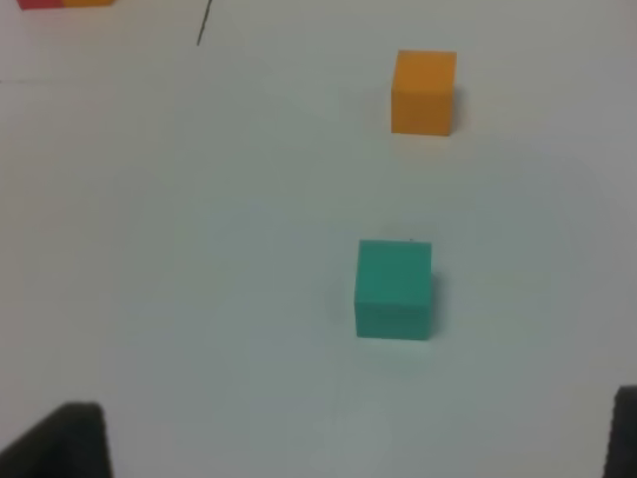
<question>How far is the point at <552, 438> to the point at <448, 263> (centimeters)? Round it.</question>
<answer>A string stretched from the point at <552, 438> to the point at <448, 263> would measure 12 centimeters.</answer>
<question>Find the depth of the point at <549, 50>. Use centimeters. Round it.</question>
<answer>Looking through the camera, the point at <549, 50> is about 56 centimeters away.</answer>
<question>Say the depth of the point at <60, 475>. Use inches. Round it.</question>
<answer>The z-distance from the camera to the point at <60, 475> is 4 inches.</answer>
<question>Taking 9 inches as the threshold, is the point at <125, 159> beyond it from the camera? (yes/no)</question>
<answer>Yes.</answer>
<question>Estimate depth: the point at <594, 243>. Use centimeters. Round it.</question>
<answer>From the viewpoint of this photo, the point at <594, 243> is 44 centimeters away.</answer>
